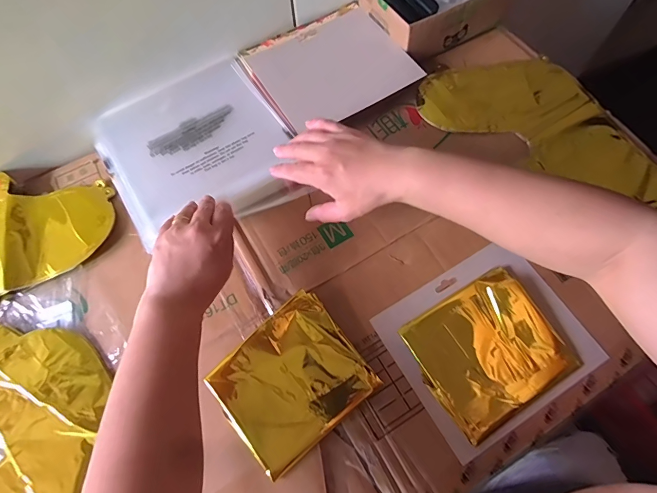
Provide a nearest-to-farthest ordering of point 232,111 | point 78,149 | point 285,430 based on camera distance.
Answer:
point 285,430, point 232,111, point 78,149

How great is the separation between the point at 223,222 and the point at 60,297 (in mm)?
239

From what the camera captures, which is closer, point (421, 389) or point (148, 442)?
point (148, 442)

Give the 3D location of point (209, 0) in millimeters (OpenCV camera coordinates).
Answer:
(-195, -405, 638)

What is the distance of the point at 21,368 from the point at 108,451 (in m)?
0.236

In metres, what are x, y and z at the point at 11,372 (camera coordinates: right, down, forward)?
(-0.335, 0.134, 0.410)

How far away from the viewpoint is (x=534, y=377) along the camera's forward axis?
403 millimetres

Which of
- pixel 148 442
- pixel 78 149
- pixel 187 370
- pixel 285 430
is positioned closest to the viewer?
pixel 148 442

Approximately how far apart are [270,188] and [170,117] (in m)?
0.179

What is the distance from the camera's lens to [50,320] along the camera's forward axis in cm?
44.2

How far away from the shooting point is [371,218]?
480 mm

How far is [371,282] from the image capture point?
1.471 feet

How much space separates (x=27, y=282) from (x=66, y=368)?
0.123m

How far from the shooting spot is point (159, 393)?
0.297 m

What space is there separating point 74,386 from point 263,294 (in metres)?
0.216

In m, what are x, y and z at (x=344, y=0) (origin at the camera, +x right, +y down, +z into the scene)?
(0.025, -0.382, 0.601)

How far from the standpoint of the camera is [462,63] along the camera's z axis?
58.5cm

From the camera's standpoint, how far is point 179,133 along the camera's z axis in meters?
0.512

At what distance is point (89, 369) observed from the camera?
16.46 inches

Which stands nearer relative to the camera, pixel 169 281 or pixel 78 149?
pixel 169 281

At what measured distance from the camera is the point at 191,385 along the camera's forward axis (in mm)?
325

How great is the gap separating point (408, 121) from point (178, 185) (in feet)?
1.052

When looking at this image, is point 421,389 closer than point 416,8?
Yes
